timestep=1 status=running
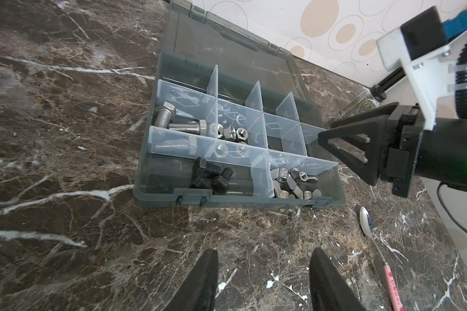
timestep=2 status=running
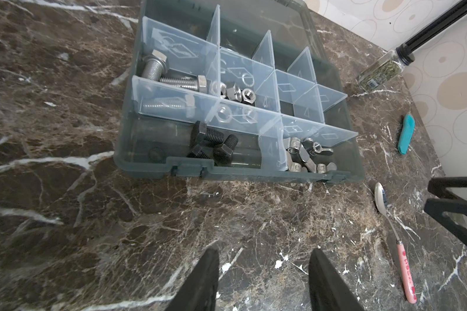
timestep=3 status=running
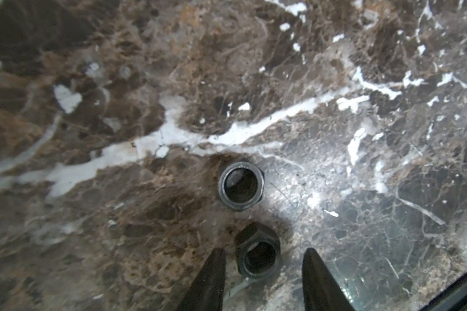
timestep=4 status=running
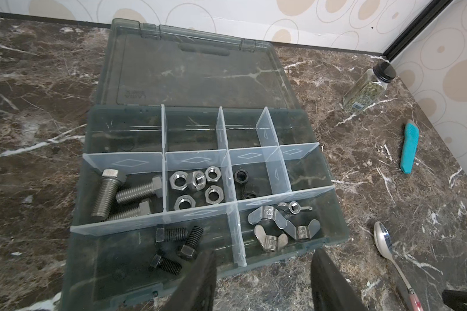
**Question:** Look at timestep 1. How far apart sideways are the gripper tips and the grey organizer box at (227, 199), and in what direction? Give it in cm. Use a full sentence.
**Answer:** Seen from the wrist camera, the grey organizer box at (227, 199) is offset from the fingertips by 3.8 centimetres left.

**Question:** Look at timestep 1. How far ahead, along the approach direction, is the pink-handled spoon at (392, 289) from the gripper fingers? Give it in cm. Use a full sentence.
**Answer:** The forward offset of the pink-handled spoon at (392, 289) from the gripper's fingertips along the gripper's pointing direction is 13.6 centimetres.

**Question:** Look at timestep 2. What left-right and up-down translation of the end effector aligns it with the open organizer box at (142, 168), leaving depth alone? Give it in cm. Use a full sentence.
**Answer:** Aiming the tool tip at the open organizer box at (142, 168) without moving forward requires 9.0 centimetres left and 0.8 centimetres up.

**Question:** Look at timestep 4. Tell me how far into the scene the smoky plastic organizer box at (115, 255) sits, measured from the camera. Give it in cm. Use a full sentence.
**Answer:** Measured from the camera, the smoky plastic organizer box at (115, 255) is 21.2 centimetres away.

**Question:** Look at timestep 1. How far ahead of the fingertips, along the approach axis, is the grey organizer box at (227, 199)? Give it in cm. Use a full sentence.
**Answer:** The approach-axis offset between the TCP and the grey organizer box at (227, 199) is 11.5 centimetres.

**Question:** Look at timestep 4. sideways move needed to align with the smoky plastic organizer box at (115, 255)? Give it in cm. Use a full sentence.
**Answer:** The side-to-side move that centers the gripper on the smoky plastic organizer box at (115, 255) is 15.8 centimetres left.

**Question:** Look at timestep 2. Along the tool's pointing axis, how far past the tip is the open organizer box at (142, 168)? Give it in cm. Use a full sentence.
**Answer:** Along where the gripper points, the separation between its tips and the open organizer box at (142, 168) is 6.8 centimetres.

